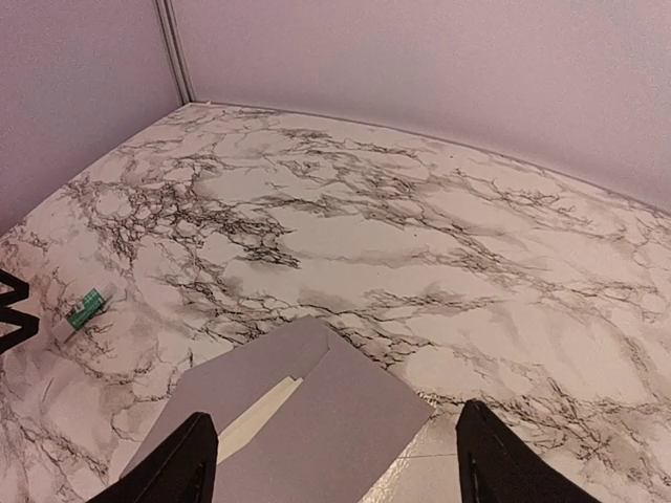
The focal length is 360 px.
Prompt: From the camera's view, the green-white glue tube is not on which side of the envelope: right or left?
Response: right

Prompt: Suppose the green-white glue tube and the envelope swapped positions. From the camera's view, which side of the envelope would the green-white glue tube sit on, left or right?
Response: right

